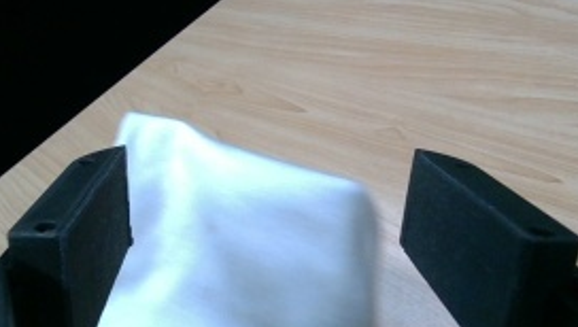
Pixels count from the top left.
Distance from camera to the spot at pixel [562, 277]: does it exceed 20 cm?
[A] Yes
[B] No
B
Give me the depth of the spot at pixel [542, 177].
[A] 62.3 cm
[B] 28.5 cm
B
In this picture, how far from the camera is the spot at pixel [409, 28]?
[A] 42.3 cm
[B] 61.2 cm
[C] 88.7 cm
A
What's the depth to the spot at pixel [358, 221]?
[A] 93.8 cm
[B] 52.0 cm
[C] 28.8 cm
C
